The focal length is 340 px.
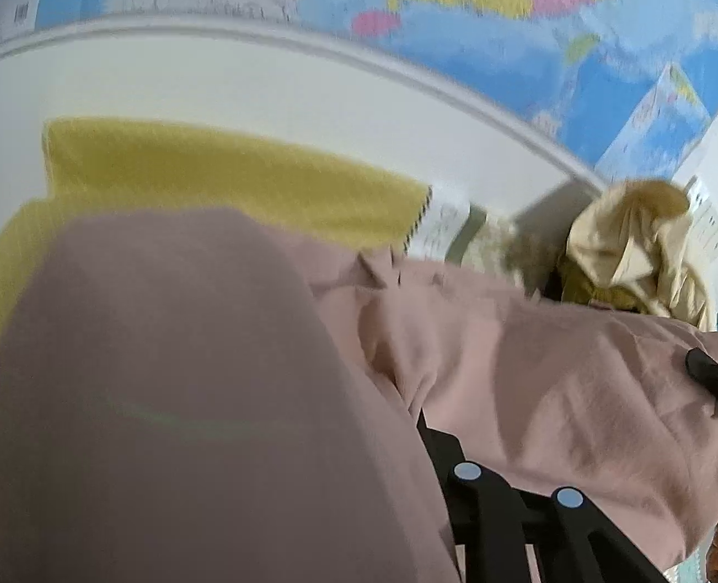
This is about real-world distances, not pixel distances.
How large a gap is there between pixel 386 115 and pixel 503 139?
116 mm

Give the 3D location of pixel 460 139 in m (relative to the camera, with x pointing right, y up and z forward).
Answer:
(0.094, 0.147, 0.291)

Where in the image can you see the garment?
(567,385)

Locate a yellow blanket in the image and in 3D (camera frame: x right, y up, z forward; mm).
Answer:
(209, 176), at (-135, 106, 273)

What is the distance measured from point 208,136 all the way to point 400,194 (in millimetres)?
188

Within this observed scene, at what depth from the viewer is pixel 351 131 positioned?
28.4 centimetres

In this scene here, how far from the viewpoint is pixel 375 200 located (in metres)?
0.315

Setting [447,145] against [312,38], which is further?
[447,145]

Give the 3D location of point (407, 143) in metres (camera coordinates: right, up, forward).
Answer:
(0.044, 0.139, 0.294)

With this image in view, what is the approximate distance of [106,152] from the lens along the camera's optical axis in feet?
0.781

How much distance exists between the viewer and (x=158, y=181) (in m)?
0.264

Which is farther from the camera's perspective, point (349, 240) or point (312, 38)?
point (349, 240)

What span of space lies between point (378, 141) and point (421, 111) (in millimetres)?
49

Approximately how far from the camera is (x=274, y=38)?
21.8 cm

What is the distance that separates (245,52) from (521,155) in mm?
278

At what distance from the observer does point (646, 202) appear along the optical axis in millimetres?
251

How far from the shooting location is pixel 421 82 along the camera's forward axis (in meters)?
0.253

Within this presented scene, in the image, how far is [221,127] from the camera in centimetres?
26.8
